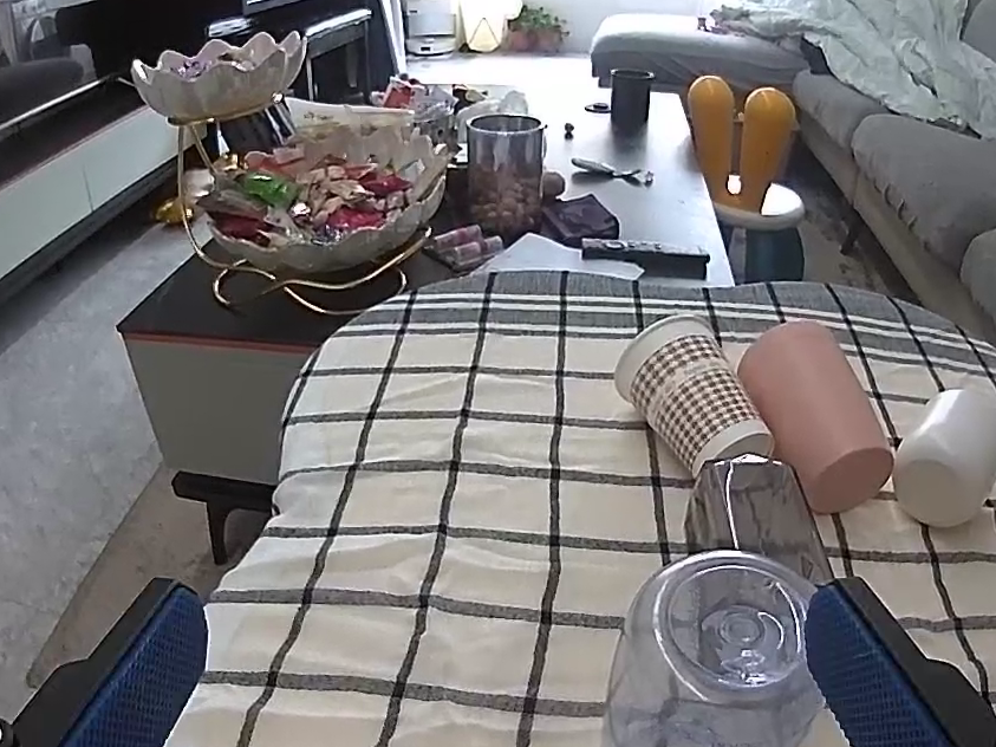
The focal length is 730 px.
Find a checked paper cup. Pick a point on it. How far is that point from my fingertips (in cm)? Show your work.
Where the fingertips would meet: pixel (504, 567), depth ≈ 13.1 cm
Checked paper cup: pixel (675, 372), depth ≈ 41.7 cm
Ahead = object depth − fingertip depth = 41.7 − 13.1 = 28.6 cm
Right of the fingertips ≈ 9.9 cm
Down from the fingertips ≈ -3.8 cm
Total distance = √(ahead² + right² + down²) = √(28.6² + 9.9² + (-3.8)²) = 30.5 cm
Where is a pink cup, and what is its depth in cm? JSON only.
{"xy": [799, 378], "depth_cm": 40.8}
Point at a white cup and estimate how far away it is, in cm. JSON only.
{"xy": [950, 459], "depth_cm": 35.1}
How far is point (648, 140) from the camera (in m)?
1.326
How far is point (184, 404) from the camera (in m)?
0.788
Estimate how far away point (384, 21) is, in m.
3.076
